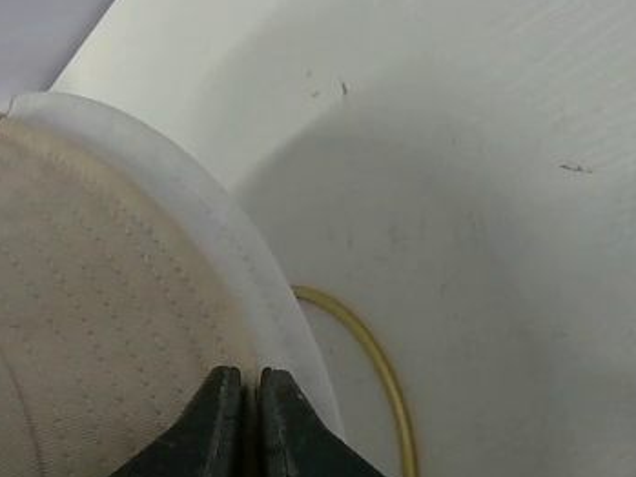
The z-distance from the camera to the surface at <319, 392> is fifteen centimetres.
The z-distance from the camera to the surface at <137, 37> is forty-two centimetres.
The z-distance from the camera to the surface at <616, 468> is eighteen centimetres.
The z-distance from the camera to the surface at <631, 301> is eighteen centimetres.
